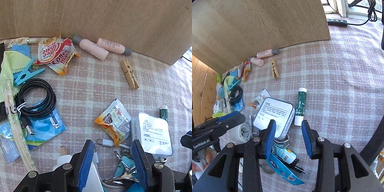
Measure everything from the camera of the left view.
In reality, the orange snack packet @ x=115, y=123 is 5.0 cm wide.
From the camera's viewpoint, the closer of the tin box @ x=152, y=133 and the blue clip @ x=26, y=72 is the blue clip.
